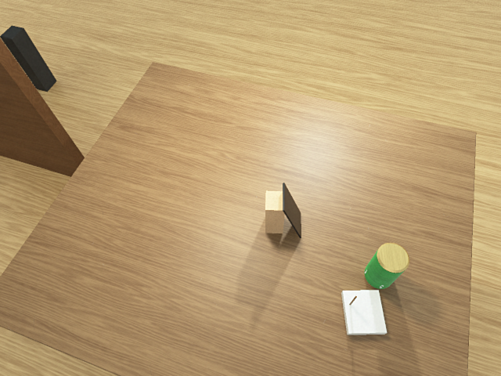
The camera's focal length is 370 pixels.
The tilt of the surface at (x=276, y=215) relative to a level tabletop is 90 deg.
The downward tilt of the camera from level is 58 deg.
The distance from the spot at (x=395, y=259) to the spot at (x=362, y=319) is 15.3 cm.
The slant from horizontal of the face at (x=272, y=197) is 0 deg.
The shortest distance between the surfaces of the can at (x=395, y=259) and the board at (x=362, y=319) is 0.8 cm.
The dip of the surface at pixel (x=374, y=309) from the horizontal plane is 0 deg.
